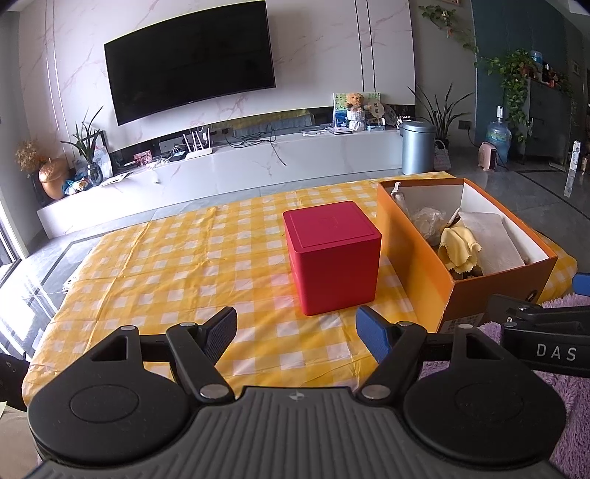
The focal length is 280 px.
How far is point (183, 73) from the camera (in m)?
1.51
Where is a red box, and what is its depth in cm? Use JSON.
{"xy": [332, 254], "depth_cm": 35.0}
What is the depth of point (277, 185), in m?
1.92
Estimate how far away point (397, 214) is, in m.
0.42
